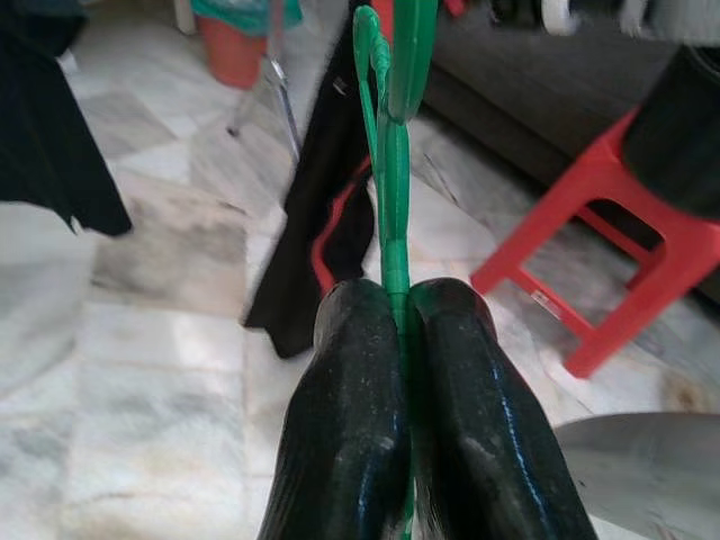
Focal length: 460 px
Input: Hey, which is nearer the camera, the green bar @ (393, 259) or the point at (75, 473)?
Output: green bar @ (393, 259)
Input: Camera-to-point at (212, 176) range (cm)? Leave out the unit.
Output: 116.0
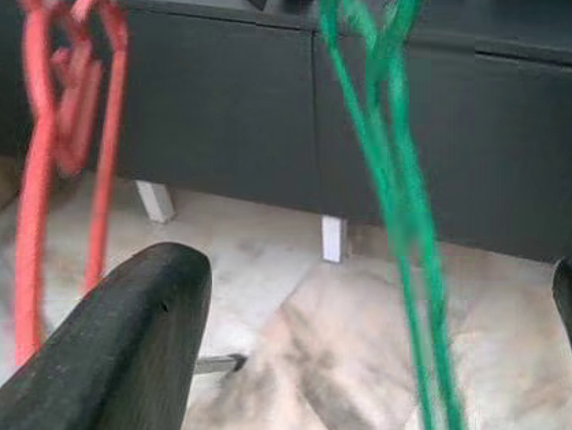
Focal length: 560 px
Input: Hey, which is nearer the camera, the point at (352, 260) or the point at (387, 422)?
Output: point at (387, 422)
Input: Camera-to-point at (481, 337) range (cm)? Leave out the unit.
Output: 98.4
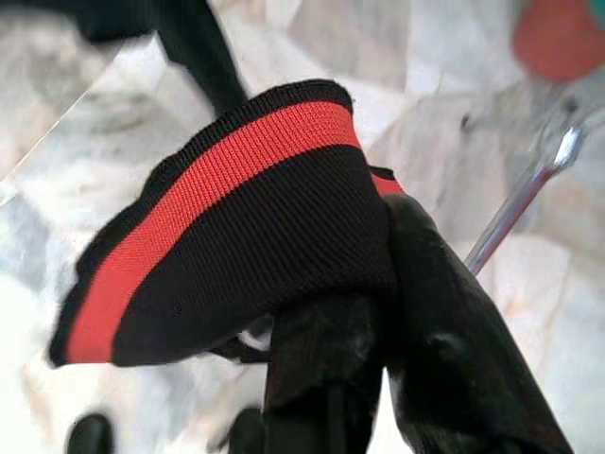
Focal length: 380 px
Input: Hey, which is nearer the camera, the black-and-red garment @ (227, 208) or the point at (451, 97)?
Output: black-and-red garment @ (227, 208)
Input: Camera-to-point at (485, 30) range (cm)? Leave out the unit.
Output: 89.4
